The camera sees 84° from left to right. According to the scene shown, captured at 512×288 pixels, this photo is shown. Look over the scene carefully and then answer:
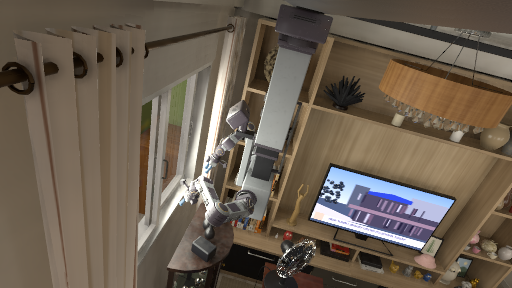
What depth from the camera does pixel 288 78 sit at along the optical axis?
1.312 metres

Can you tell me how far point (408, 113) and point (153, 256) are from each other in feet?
5.695

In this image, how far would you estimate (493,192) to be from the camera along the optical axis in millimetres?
2242

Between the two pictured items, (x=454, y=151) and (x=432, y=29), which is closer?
(x=432, y=29)

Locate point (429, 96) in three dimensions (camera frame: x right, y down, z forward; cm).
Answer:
(77.5, -21.2, 126.6)

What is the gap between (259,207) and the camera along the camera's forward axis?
1556mm

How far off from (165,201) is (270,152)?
94.5 centimetres

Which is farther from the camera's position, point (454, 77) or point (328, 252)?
point (328, 252)

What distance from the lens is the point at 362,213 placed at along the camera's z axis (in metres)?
2.488

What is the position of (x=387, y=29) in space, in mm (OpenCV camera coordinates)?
(955, -831, 2057)

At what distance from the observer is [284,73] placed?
4.283 ft

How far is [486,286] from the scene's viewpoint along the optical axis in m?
2.600

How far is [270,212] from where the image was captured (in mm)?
2846

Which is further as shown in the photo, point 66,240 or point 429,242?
point 429,242

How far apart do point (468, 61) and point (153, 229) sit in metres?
2.475

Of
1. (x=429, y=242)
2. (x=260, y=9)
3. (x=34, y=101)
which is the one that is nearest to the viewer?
(x=34, y=101)

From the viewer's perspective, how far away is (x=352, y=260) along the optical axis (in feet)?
8.616

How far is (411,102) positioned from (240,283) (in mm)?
2235

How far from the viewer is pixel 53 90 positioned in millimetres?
505

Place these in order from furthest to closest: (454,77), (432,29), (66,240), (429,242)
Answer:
(429,242) > (454,77) > (432,29) > (66,240)

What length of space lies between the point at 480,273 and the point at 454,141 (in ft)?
5.127

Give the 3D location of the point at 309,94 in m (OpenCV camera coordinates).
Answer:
(0.421, -0.390, 2.229)

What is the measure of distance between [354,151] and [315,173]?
1.295 ft
